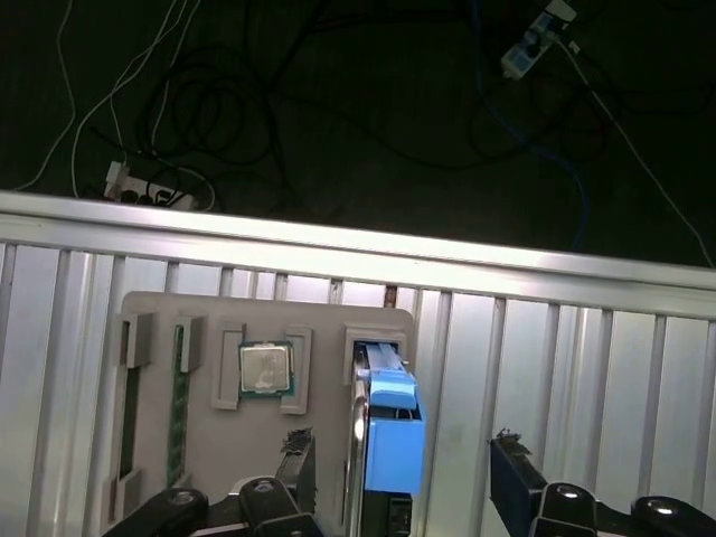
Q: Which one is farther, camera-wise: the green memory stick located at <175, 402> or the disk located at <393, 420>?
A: The green memory stick is further away.
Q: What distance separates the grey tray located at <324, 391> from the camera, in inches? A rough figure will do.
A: I'd say 12 in.
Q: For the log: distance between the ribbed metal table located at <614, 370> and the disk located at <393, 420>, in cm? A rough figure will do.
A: Just about 24 cm.
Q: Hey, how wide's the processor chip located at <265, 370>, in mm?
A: Somewhere near 35 mm.
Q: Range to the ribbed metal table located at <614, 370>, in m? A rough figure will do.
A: That's 0.32 m.
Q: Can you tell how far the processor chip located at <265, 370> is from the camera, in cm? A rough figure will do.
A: Somewhere near 30 cm.
